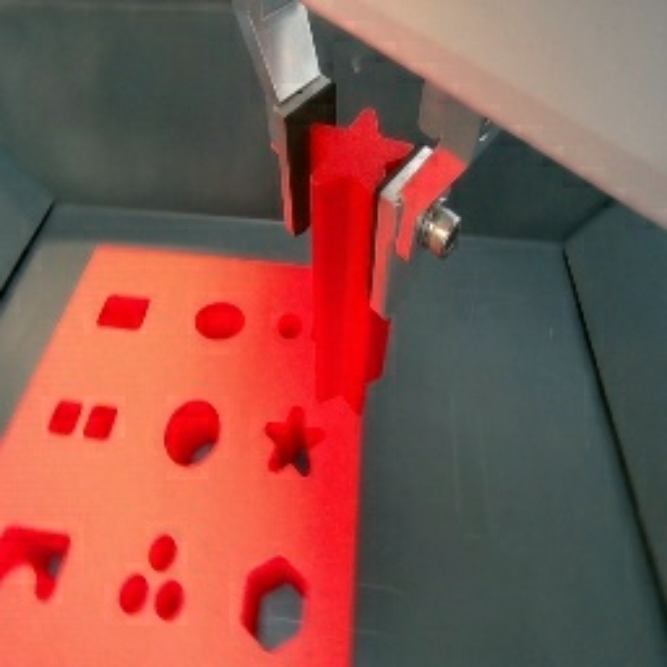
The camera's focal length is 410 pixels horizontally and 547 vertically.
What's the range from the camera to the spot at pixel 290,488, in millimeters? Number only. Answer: 246
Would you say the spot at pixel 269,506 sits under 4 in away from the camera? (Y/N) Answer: N.
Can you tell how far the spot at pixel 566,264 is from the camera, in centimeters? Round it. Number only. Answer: 40
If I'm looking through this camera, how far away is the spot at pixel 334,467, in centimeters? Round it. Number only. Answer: 25
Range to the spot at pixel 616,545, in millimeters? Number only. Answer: 278
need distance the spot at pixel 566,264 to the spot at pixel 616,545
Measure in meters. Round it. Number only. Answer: 0.20
